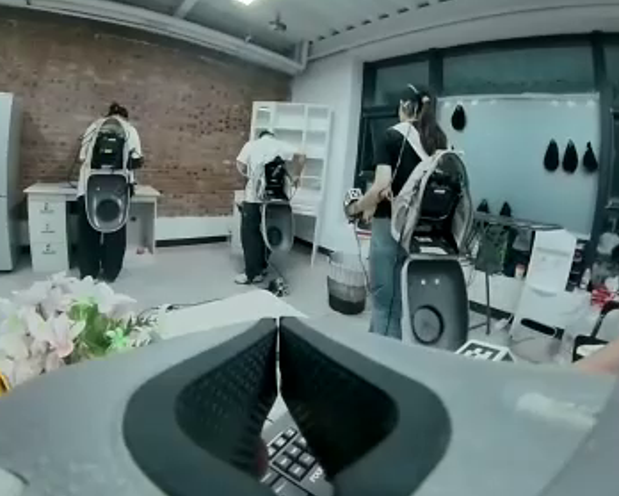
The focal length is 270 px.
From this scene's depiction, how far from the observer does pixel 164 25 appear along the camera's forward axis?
1.888 meters

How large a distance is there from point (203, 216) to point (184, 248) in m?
0.485

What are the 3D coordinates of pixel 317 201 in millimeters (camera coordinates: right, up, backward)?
(98, 541, -3149)

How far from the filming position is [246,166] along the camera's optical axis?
2.237m

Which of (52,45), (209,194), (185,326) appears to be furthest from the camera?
(209,194)

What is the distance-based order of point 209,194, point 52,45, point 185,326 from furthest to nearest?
point 209,194 > point 52,45 > point 185,326

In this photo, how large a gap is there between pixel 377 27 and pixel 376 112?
3.409 ft

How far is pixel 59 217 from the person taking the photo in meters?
1.755

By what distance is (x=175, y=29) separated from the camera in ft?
6.481

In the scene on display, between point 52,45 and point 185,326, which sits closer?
point 185,326

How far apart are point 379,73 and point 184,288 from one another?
3.363 m

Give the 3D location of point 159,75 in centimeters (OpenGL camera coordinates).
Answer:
(-167.2, 186.5, -228.7)

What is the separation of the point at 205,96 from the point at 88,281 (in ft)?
10.463

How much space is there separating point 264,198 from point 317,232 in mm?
1075

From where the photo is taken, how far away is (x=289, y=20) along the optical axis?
7.942 feet

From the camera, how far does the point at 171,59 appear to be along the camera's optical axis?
2306 mm

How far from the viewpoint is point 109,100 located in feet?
6.713

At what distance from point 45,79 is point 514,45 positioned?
4.737 metres

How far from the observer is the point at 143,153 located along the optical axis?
2499 millimetres

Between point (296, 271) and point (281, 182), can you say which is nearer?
point (281, 182)

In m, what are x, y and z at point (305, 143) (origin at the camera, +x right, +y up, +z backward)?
(-0.040, 1.270, -3.092)

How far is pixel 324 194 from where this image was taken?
10.825 ft

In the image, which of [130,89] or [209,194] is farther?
[209,194]
